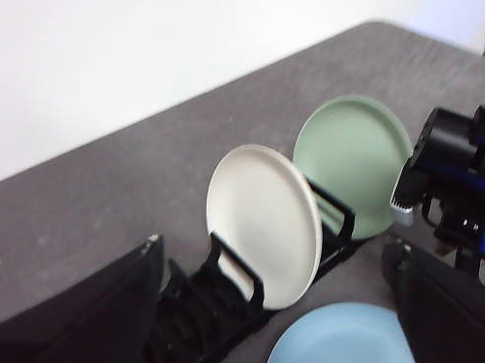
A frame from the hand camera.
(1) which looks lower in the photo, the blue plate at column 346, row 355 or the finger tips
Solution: the blue plate at column 346, row 355
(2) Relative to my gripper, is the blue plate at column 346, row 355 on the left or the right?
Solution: right
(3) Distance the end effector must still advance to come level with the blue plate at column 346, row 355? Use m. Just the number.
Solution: 0.289
